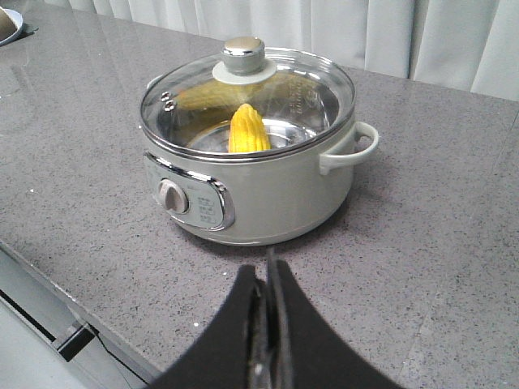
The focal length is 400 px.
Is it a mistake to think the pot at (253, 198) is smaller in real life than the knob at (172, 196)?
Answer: yes
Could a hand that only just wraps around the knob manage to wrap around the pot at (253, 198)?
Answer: no
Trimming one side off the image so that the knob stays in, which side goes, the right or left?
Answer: right
